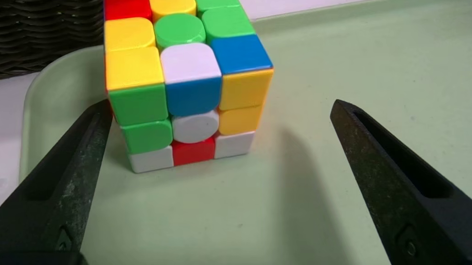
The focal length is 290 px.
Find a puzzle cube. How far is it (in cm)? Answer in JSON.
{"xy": [188, 65], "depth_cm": 10.1}
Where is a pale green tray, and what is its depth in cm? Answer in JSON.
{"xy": [257, 214], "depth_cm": 12.7}
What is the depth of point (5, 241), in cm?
6.2
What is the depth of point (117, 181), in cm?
13.6
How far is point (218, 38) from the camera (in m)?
0.110
